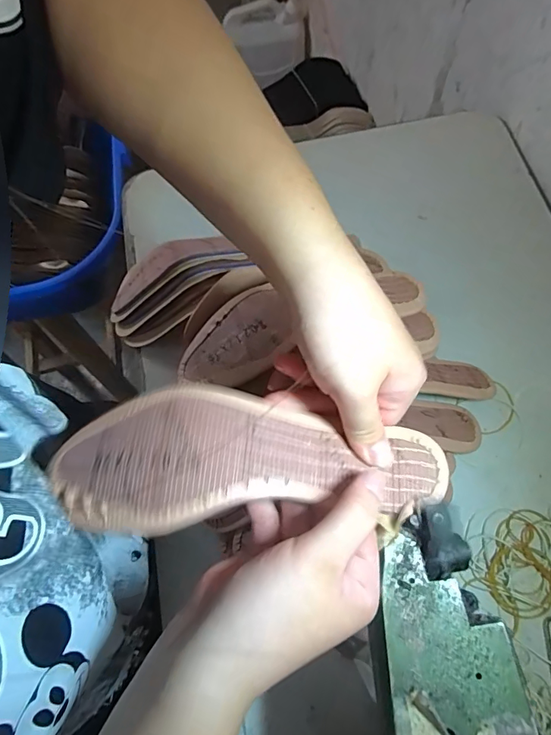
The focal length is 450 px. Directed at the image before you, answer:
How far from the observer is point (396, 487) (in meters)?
0.25

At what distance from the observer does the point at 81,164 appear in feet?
2.31

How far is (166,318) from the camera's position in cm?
50.9

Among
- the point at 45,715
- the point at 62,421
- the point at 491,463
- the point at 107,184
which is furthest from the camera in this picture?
the point at 107,184

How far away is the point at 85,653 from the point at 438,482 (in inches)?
8.88

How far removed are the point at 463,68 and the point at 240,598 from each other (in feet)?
2.72

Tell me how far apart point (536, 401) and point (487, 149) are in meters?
0.36

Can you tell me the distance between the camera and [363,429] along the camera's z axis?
0.24m

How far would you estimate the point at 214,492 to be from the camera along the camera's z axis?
22.3cm

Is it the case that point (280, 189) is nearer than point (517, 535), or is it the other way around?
point (280, 189)

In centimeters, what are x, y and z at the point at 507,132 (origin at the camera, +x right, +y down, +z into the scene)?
(31.0, -30.5, 64.4)

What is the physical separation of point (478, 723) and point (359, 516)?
0.393 feet

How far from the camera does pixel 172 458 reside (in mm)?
232

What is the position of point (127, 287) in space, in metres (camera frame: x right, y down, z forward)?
(-0.175, -0.088, 0.544)

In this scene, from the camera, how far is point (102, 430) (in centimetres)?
25.3

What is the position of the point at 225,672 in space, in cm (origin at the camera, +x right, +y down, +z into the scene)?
(-2.1, 12.9, 17.2)

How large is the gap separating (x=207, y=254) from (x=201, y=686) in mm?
453

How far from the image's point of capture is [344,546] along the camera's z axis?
20.2cm

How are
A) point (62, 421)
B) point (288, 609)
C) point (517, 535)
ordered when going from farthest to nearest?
point (517, 535) → point (62, 421) → point (288, 609)

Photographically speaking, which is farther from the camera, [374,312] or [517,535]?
[517,535]

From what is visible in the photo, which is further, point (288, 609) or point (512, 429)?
point (512, 429)

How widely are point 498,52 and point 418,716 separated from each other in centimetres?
75.9

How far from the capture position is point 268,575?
190 mm
